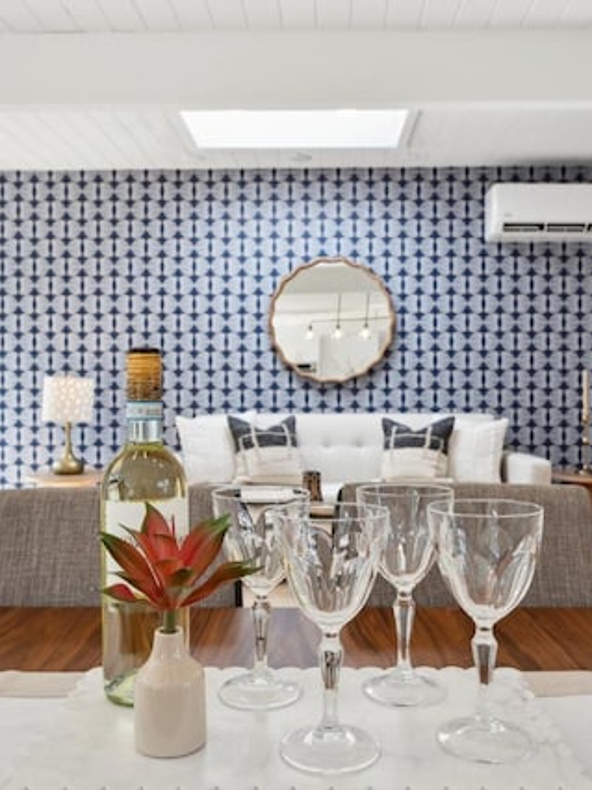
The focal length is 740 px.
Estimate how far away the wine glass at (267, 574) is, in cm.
65.6
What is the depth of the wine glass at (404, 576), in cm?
67.7
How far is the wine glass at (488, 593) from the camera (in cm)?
57.3
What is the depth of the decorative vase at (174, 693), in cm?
53.0
